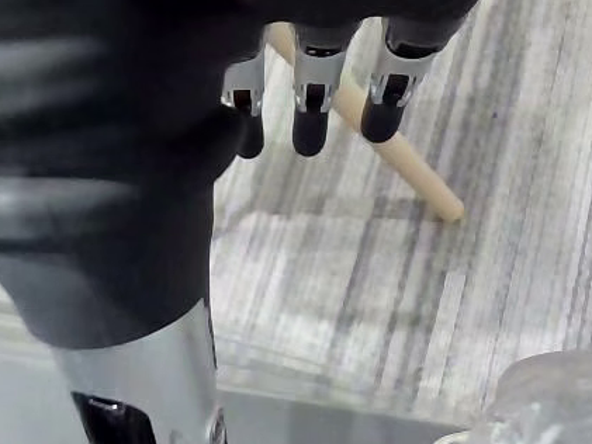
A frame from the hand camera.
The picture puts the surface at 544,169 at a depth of 15.8 inches.
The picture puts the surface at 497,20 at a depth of 19.7 inches.
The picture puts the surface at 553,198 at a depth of 15.2 inches.
